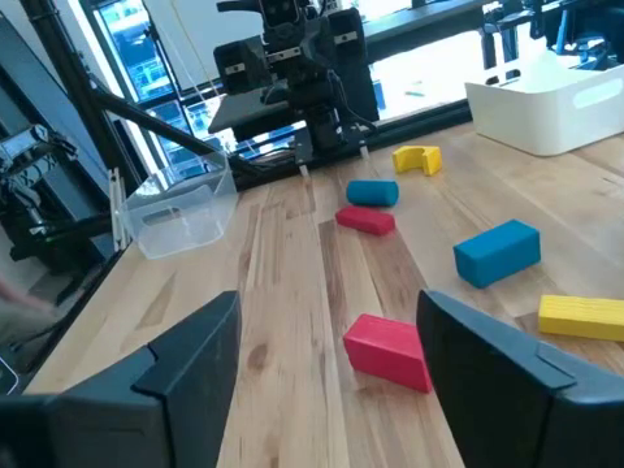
> In image terms, which way, left or right, should the gripper shift to go from the red block located at <382, 345> over to the blue bar block located at <492, 255>?
right
> Using the usual image convention with the origin at the top-left corner, which has a smaller row index: the blue bar block located at <492, 255> or the red block located at <382, 345>?
the blue bar block
> Taking x as the pixel column, increasing rightward, which object would argmax over x return: the red block located at <382, 345> or the blue bar block located at <492, 255>?
the blue bar block
